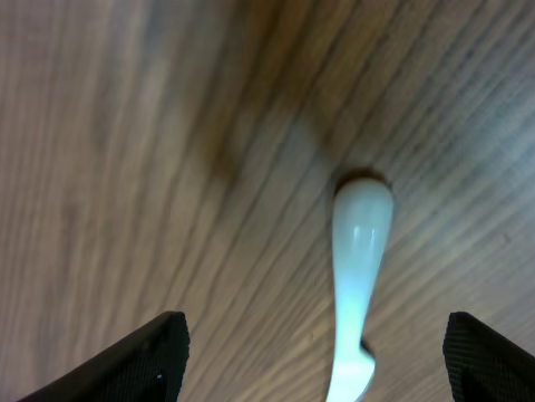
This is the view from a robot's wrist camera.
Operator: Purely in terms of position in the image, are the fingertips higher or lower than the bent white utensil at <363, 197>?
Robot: Lower
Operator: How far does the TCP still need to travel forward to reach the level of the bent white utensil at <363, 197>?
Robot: 4.9 centimeters
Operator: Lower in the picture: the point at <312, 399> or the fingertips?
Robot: The point at <312, 399>
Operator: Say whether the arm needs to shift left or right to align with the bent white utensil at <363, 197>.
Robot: Right
